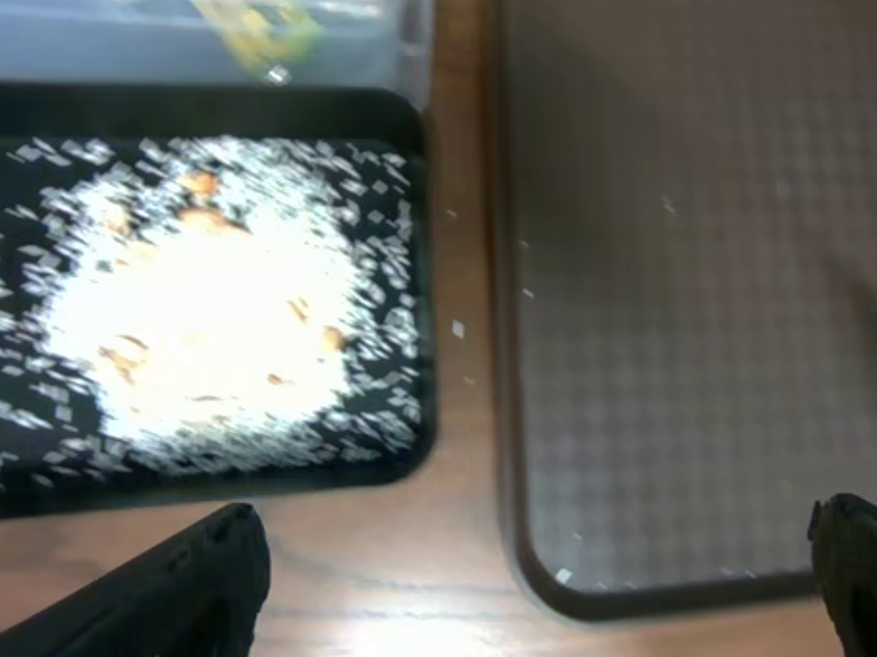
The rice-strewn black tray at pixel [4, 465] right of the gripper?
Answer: No.
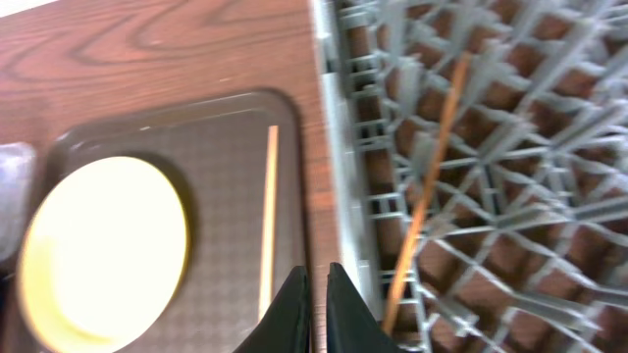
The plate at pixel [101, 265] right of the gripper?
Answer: No.
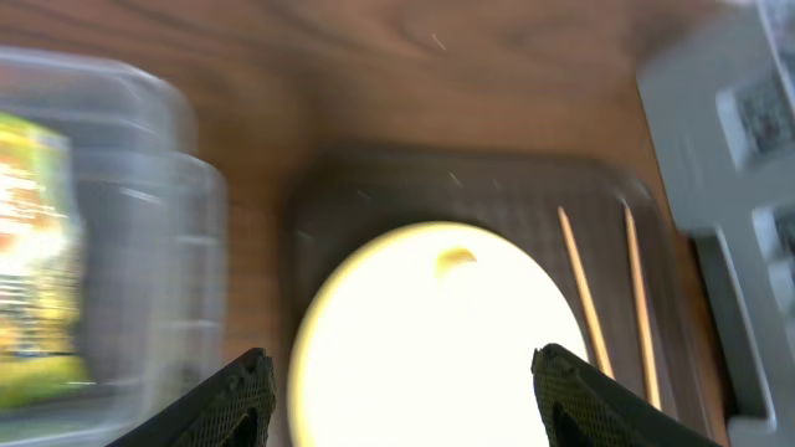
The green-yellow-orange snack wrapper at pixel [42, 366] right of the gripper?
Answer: No.
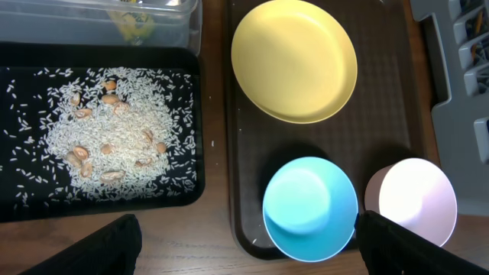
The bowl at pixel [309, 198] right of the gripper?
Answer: Yes.
